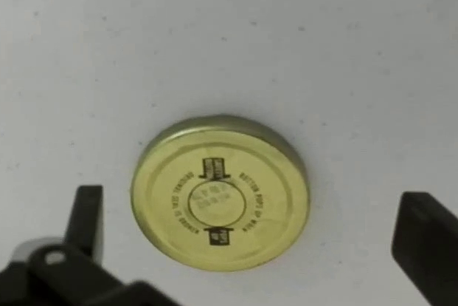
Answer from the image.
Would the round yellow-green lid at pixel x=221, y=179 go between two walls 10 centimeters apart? Yes.
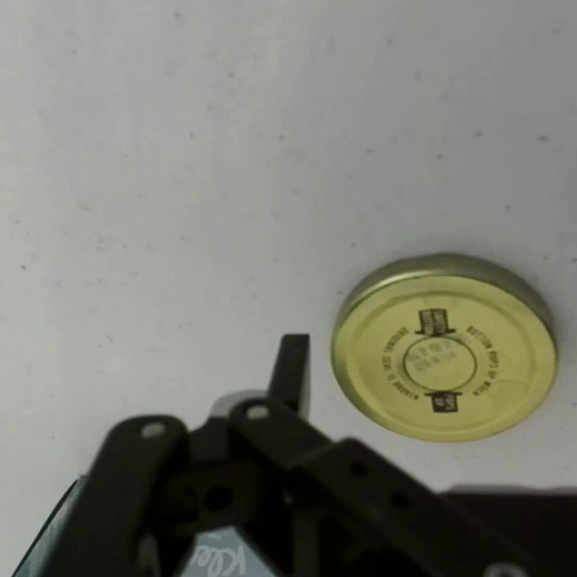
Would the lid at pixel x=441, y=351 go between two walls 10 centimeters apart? Yes.
